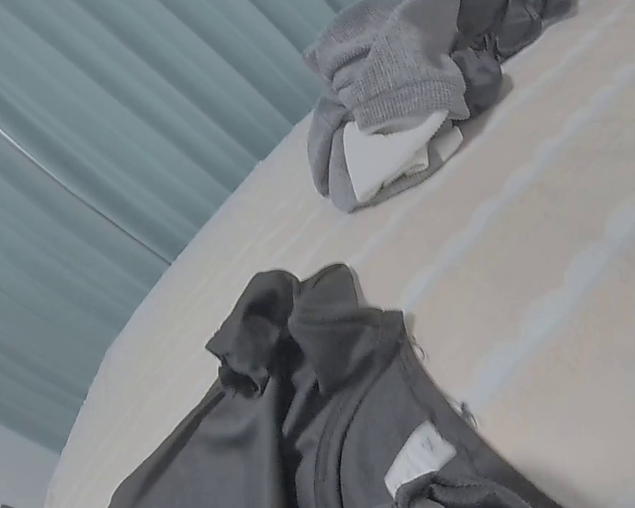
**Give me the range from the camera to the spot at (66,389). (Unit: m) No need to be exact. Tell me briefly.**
The distance from the camera to the spot at (66,389) is 1.83 m.

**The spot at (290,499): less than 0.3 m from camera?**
Yes.

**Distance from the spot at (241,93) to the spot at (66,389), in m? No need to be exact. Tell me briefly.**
The spot at (66,389) and the spot at (241,93) are 1.76 m apart.

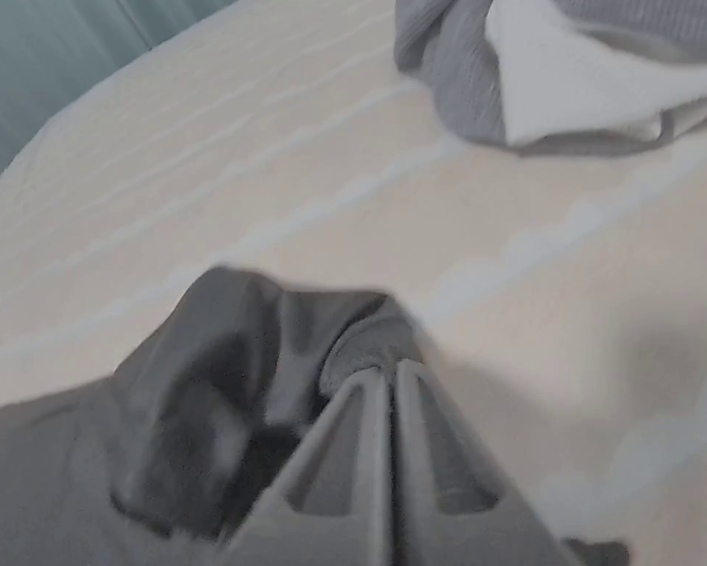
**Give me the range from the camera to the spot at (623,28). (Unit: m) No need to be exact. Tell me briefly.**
The distance from the camera to the spot at (623,28) is 0.09 m.

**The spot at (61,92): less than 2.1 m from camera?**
Yes.

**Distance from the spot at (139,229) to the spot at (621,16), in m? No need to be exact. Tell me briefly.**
The spot at (621,16) and the spot at (139,229) are 0.31 m apart.

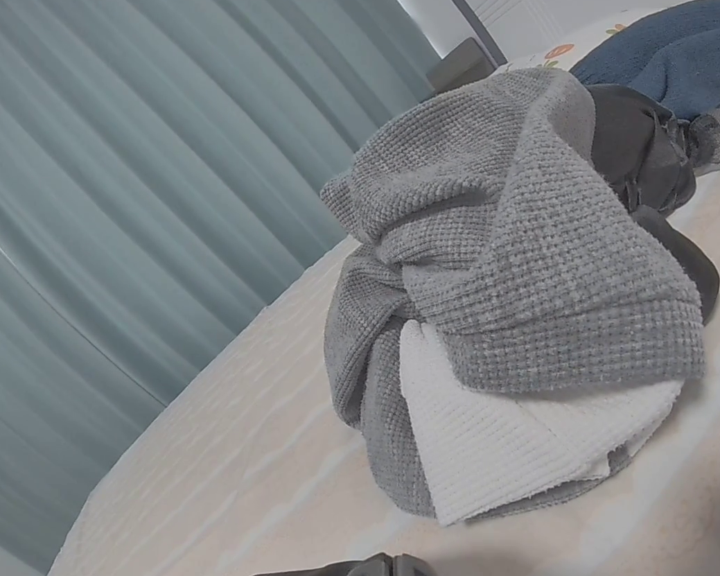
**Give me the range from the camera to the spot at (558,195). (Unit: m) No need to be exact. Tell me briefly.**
The distance from the camera to the spot at (558,195) is 0.10 m.

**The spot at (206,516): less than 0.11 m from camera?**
No.

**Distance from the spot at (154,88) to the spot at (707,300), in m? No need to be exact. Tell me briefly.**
The spot at (707,300) and the spot at (154,88) are 1.51 m apart.

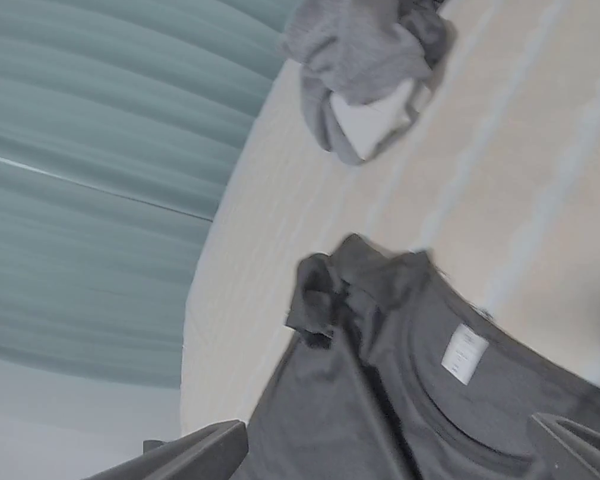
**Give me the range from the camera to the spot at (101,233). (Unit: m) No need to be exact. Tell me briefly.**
The distance from the camera to the spot at (101,233) is 1.61 m.

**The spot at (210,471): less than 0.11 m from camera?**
Yes.

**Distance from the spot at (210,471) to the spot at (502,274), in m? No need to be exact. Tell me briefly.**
The spot at (502,274) and the spot at (210,471) are 0.17 m apart.

